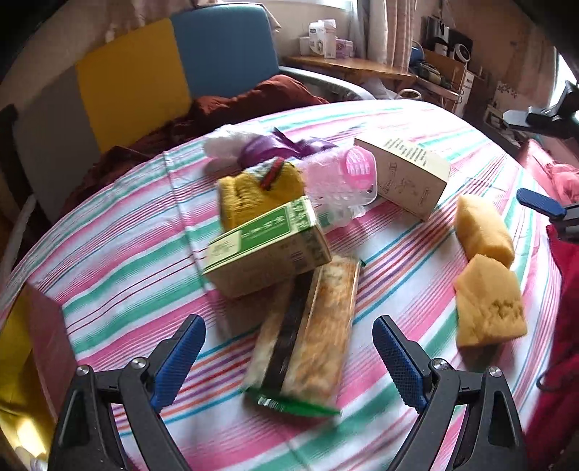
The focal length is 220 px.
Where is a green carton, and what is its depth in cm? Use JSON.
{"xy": [266, 248], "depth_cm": 11.5}
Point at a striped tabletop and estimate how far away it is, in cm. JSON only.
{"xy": [416, 120], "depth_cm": 35.0}
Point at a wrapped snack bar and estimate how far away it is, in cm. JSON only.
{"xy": [308, 332], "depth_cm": 11.5}
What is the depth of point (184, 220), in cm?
19.1
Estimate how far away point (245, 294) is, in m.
0.139
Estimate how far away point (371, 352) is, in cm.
12.2
